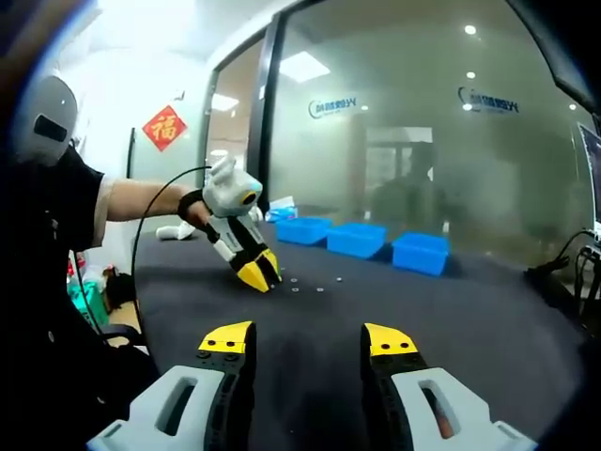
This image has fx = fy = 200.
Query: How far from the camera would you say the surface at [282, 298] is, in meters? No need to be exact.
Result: ~0.26 meters
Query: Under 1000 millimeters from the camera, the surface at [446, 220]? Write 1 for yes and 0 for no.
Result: 1
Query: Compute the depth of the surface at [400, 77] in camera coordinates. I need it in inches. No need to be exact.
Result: ~20 inches
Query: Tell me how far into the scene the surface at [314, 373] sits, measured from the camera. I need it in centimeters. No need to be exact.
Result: ~13 centimeters
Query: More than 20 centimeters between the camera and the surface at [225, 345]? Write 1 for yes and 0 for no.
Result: 0
